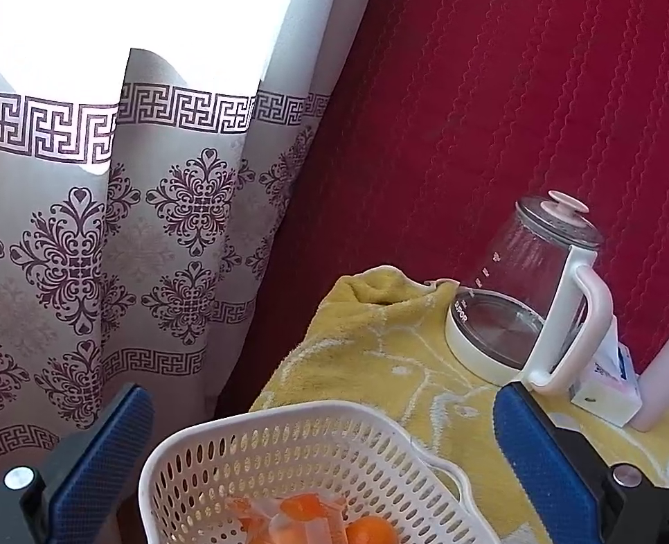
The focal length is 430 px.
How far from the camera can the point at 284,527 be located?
188mm

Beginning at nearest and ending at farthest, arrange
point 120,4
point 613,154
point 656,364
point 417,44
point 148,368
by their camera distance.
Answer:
point 120,4 < point 656,364 < point 148,368 < point 613,154 < point 417,44

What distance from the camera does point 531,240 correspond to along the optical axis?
0.398m

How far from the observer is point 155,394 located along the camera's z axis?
2.168 feet

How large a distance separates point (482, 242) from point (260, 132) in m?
0.485

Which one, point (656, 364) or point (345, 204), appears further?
point (345, 204)

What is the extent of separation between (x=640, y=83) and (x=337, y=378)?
870mm

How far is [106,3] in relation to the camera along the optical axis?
11.57 inches

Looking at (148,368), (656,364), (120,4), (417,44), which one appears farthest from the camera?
(417,44)

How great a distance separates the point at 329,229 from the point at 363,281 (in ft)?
1.478

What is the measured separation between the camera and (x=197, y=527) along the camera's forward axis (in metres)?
0.208

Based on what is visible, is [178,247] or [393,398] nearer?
[393,398]

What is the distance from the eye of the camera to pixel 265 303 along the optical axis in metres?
1.038

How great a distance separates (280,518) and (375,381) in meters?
0.208

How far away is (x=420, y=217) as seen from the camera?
86.4cm

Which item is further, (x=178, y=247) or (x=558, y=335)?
(x=178, y=247)

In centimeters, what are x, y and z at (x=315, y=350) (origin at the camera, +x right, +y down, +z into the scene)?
(-1.7, 6.9, 37.2)

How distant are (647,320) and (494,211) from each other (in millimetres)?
426

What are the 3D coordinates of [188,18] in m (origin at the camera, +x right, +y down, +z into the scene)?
(-0.174, -0.305, 0.425)

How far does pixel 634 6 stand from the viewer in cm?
63.0

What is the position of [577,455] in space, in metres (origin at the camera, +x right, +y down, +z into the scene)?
(0.054, 0.040, 0.076)

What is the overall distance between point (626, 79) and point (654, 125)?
11.4 cm

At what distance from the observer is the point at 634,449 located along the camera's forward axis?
0.383 metres
